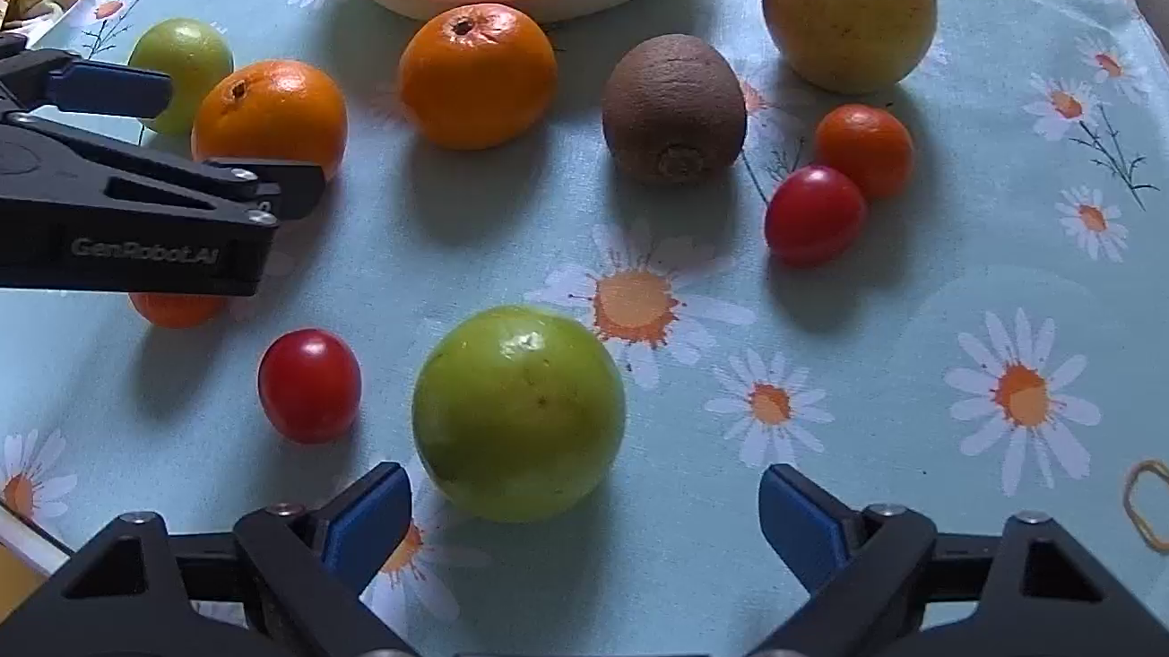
hey, quick one: if someone slid the green round fruit @ 186,49 over to the green apple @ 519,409, would it be getting closer to the camera or farther from it?
closer
Horizontally speaking, does the green round fruit @ 186,49 need to move left or right to be in the middle of the image?
right
is the kiwi more than 80mm across
Reply YES or NO.
NO
For the daisy-print cloth @ 1052,316 to end up at the green round fruit @ 186,49, does it shift right or left?
left
How do I get the kiwi @ 673,106 to the location of the daisy-print cloth @ 1052,316? Answer in camera directions: left/right, up/down, forward/back. Roughly is fine.
right: 141mm, down: 67mm and back: 7mm
